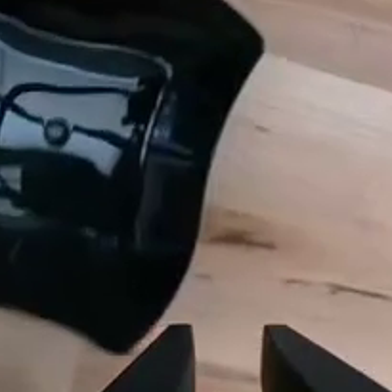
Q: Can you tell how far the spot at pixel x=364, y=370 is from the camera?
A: 0.192 metres
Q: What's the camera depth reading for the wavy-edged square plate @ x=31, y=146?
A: 0.173 metres
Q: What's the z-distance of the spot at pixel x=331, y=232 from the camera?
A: 0.185 metres
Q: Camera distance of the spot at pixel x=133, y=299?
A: 0.181 metres
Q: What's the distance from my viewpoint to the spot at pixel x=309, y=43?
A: 0.178 metres
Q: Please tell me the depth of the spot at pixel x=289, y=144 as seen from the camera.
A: 0.181 metres
